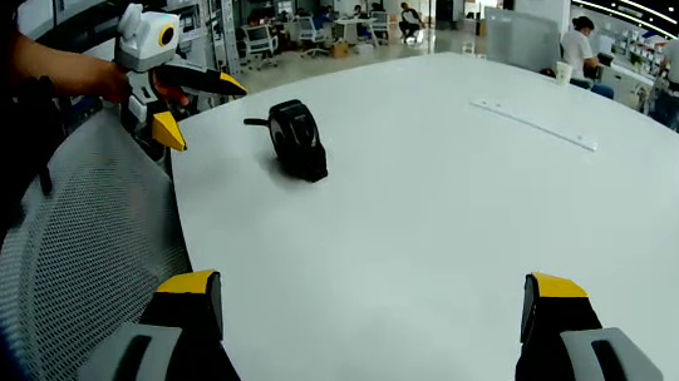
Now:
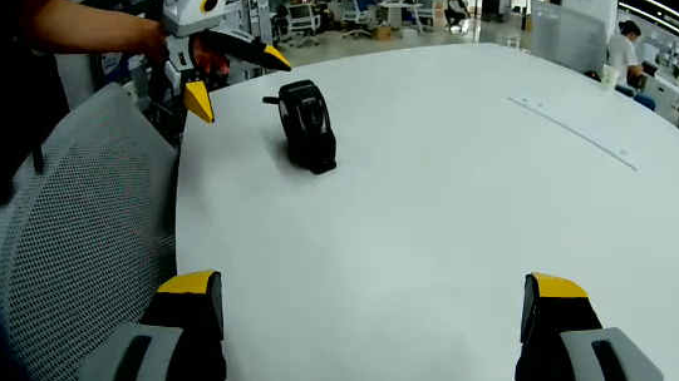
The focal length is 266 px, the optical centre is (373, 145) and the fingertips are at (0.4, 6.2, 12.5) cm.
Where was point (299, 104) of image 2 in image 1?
[292, 121]
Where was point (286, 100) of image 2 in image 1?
[279, 119]
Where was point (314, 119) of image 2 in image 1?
[307, 134]
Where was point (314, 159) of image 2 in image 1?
[308, 169]
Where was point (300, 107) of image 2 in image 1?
[294, 123]
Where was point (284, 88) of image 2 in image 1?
[275, 108]
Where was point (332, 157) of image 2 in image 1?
[324, 166]
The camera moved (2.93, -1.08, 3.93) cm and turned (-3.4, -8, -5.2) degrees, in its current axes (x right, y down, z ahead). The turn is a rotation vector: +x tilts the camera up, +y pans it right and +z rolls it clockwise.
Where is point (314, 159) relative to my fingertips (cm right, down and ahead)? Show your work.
In image 1: (308, 169)
Lens distortion: small
Corrected for the turn = (308, 169) rotated by (3.4, 8, 5.2) degrees = (345, 149)
Disparity in x = 345 - 314 = 31 px
Pixels from centre = 345 - 373 = -28 px
Depth = (focal length * move right - pixels from centre * move ahead) / disparity = (266 * 2.93 - (-28) * 3.93) / 31 = (779.38 - (-110.04)) / 31 = 889.42 / 31 = 28.7 cm
Right of the camera ~ -6.5 cm
Down from the camera ~ 1.6 cm
Offset = (right, down, depth) - fingertips = (-6.5, 1.6, 28.7) - (0.4, 6.2, 12.5) = (-6.9, -4.6, 16.2) cm
If I closed now, would that point be between the fingertips? no
